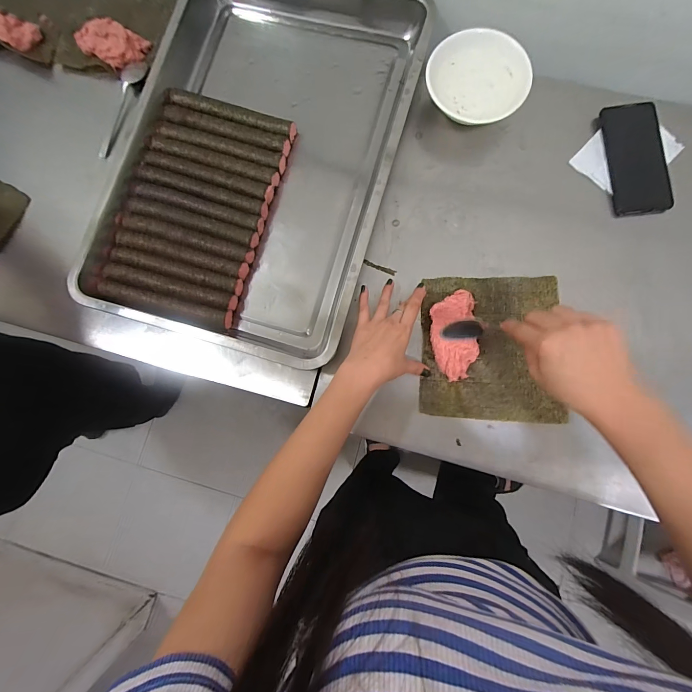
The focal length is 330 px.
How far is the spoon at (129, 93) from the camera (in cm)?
53.4
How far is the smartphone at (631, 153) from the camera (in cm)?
48.4
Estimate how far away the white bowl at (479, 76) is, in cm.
49.2
